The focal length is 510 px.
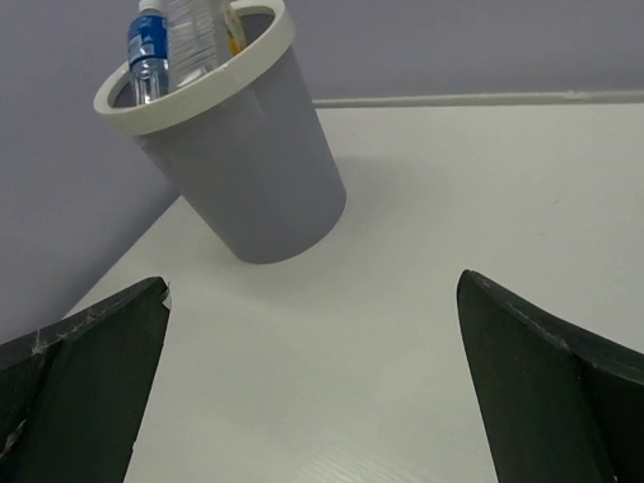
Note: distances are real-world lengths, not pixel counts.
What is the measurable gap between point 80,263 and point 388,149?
0.542 metres

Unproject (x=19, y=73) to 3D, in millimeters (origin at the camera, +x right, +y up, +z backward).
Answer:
(-440, 245, -723)

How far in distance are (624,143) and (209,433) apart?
57.0cm

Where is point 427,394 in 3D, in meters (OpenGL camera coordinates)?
(0.096, -0.139, -0.462)

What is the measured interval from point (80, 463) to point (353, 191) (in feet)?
2.096

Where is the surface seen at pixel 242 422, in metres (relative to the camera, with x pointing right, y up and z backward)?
(-0.081, -0.185, -0.523)

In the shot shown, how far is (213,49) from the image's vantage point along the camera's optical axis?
0.526 meters

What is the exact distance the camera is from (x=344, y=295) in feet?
1.931

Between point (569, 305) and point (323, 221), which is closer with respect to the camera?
point (569, 305)

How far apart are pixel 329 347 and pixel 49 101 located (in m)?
0.576

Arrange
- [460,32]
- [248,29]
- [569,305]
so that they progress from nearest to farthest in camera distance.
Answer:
[569,305] → [248,29] → [460,32]

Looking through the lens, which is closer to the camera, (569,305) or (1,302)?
(569,305)

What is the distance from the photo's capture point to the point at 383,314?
21.49 inches

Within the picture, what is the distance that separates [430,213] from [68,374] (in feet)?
1.851

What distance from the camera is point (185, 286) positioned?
721 millimetres

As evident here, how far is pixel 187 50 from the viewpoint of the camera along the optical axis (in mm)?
556

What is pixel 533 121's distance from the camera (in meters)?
0.671

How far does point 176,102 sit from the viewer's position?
0.501 m

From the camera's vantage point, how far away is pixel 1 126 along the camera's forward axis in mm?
720

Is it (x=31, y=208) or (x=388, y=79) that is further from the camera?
(x=388, y=79)

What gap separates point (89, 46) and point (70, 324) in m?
0.816

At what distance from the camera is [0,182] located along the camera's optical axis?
0.733 meters

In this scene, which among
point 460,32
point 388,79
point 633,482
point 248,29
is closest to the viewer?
point 633,482
